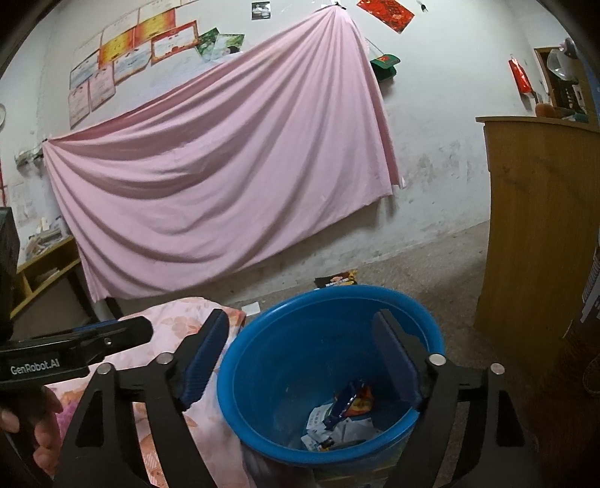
### What's the spatial distance between the surface at [222, 236] and the surface at [190, 264], in cm?
roughly 21.0 centimetres

### Is the surface at [414, 307] farther from the camera than the surface at [396, 80], or is it the other way around?
the surface at [396, 80]

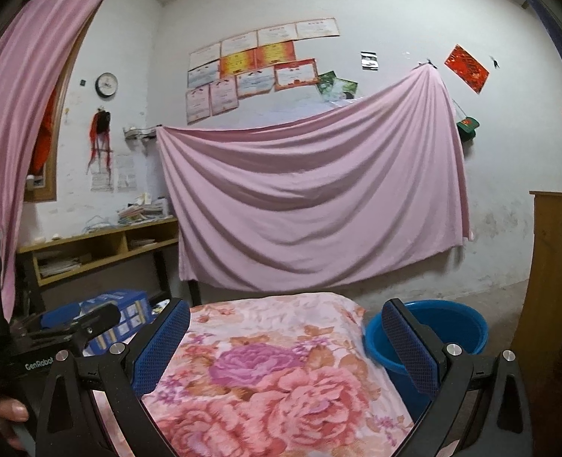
### What's the spatial distance between the surface at [314, 137] and the surface at [113, 207], in cm?
roughly 130.0 centimetres

### Is the surface at [459, 266] farther from the camera than the surface at [285, 357], or is it the other way around?
the surface at [459, 266]

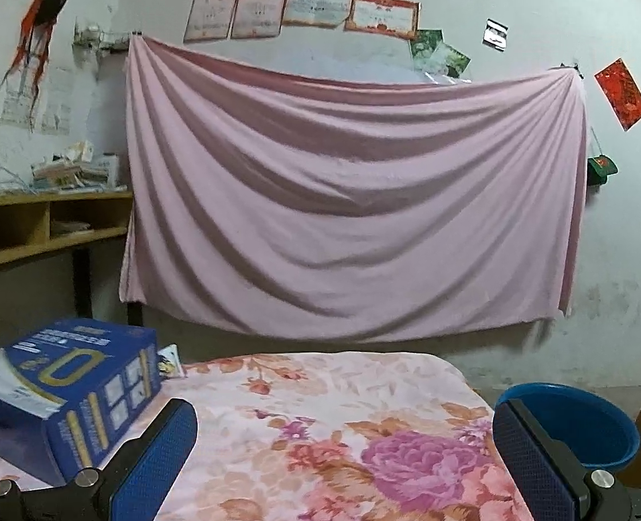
### What's the spatial distance between the surface at [479, 150] and the surface at [606, 173], in cm?
roughly 61.1 centimetres

### Is the surface at [522, 481] farther from the camera than the surface at [606, 173], or is it the other way around?
the surface at [606, 173]

